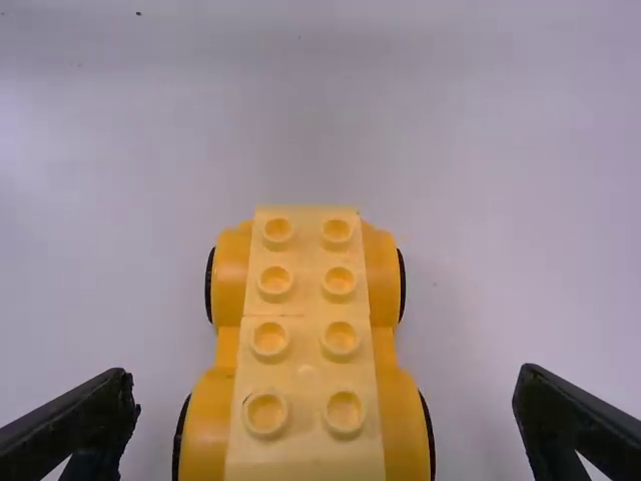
L/R offset to the dark-rimmed wheel @ <210, 261> from the tips?
=> 3.5 cm left
In the wrist-mounted camera's frame, is an up or a down shift needed to point at the dark-rimmed wheel @ <210, 261>?
=> up
6 cm forward along the gripper axis — would that still leave it short of the dark-rimmed wheel @ <210, 261>? Answer yes or no.
=> no
